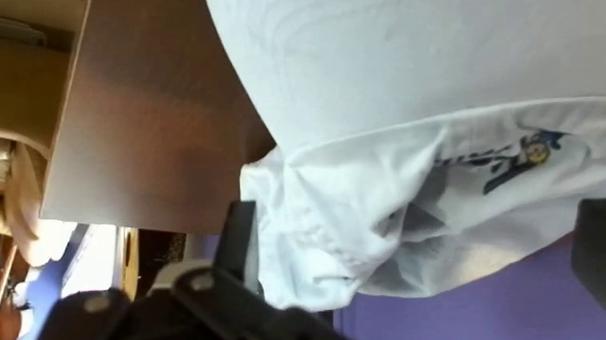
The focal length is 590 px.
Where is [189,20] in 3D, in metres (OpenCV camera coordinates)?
(-0.038, -0.050, 0.195)

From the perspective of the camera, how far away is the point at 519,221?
0.253 m

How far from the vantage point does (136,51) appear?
212 mm

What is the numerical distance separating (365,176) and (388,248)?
3.5 cm

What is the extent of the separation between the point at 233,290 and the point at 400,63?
73mm

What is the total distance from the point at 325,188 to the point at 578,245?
77mm

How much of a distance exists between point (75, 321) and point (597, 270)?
4.84 inches

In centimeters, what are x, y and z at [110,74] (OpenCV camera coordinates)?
(-7.4, -3.7, 22.6)

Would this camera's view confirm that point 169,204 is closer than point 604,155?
No

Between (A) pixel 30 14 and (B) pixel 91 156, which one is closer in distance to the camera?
(B) pixel 91 156

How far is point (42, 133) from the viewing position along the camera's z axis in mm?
2326

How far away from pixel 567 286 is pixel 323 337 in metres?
0.465

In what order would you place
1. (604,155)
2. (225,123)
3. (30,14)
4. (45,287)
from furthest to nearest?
(45,287), (30,14), (225,123), (604,155)

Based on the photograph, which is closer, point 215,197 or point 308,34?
point 308,34

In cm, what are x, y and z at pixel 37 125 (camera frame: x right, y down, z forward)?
(-104.9, -17.7, 232.6)

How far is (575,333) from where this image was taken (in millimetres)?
486

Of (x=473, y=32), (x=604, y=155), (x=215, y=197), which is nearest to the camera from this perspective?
(x=473, y=32)

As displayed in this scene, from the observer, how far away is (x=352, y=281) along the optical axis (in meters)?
0.241

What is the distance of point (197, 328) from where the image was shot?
4.28 inches

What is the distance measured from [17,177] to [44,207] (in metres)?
2.668

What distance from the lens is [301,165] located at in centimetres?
19.5

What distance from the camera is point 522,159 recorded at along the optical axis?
18.9 centimetres

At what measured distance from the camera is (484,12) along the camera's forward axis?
0.139 meters
